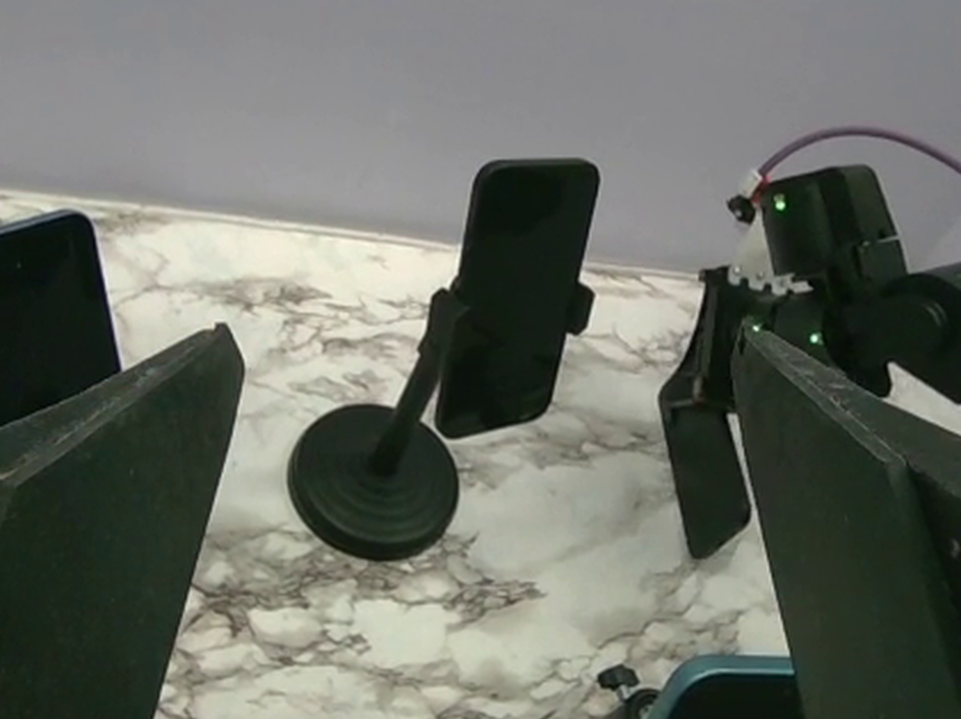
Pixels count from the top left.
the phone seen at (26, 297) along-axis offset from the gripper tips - 169 mm.
